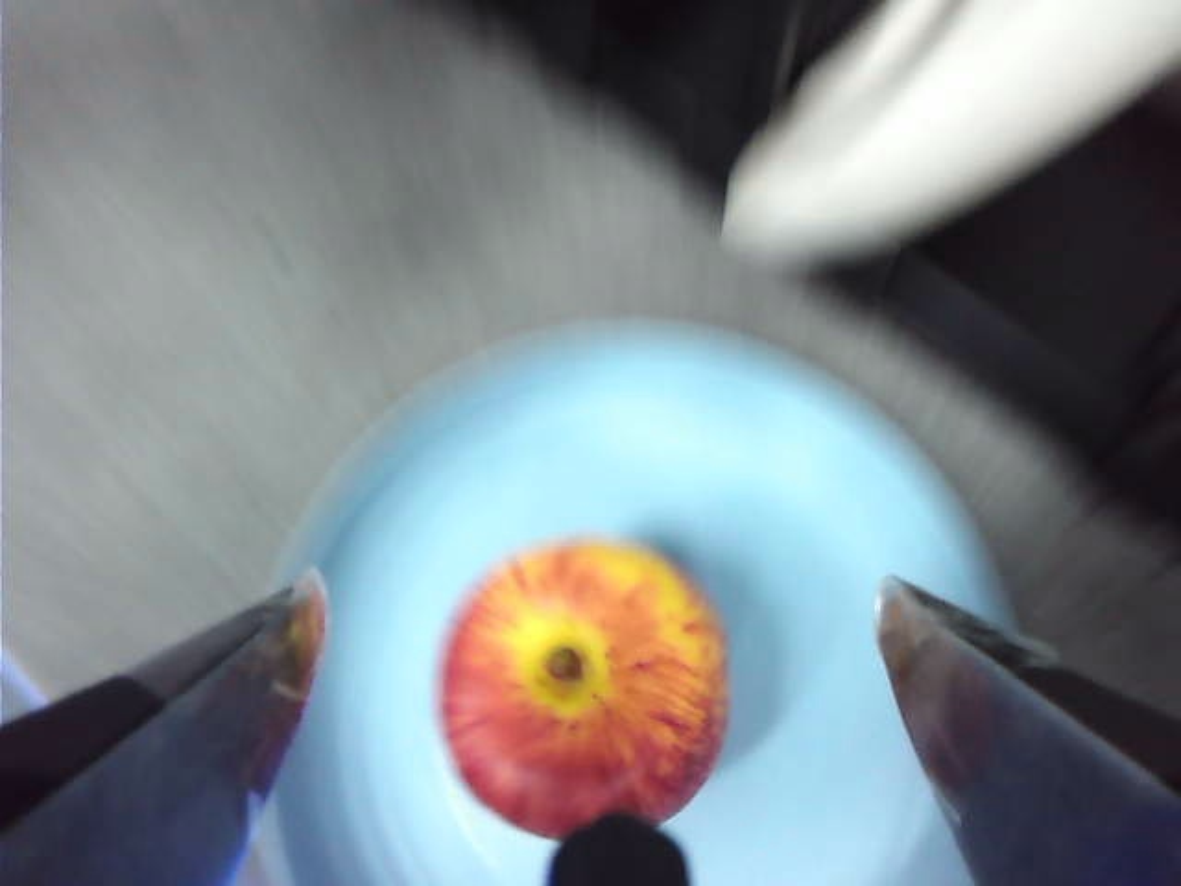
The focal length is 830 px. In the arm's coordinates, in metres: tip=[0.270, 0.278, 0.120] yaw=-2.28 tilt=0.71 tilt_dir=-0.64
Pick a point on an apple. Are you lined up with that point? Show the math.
Apple: pixel (582, 685)
Going straight down, the gripper lands at: (614, 632)
Gap right in the image ≈ -0.007 m
Gap up in the image ≈ -0.011 m
Image right, in the arm's axes = (cos(yaw), sin(yaw)) = (cos(-2.28), sin(-2.28)) = (-0.651, -0.759)
Image up, in the arm's axes = (-sin(yaw), cos(yaw)) = (0.759, -0.651)
Move = gap right × image right + gap up × image up = -0.007 × (-0.651, -0.759) + (-0.011) × (0.759, -0.651) = (-0.004, 0.012) m
Goal = tip + move = (0.270, 0.278) + (-0.004, 0.012) = (0.266, 0.290) m
Length of the move = √((-0.004)² + 0.012²) = 0.013 m
Lined up (within 0.02 m)? 0.013 < 0.02, so yes
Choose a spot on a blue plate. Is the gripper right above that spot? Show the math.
Blue plate: pixel (775, 519)
Going straight down, the gripper lands at: (614, 632)
Gap right in the image ≈ 0.046 m
Gap up in the image ≈ 0.040 m
Image right, in the arm's axes = (cos(yaw), sin(yaw)) = (cos(-2.28), sin(-2.28)) = (-0.651, -0.759)
Image up, in the arm's axes = (-sin(yaw), cos(yaw)) = (0.759, -0.651)
Move = gap right × image right + gap up × image up = 0.046 × (-0.651, -0.759) + 0.040 × (0.759, -0.651) = (0.000, -0.061) m
Goal = tip + move = (0.270, 0.278) + (0.000, -0.061) = (0.270, 0.217) m
Length of the move = √(0.000² + (-0.061)²) = 0.061 m
Lined up (within 0.02 m)? 0.061 ≥ 0.02, so no
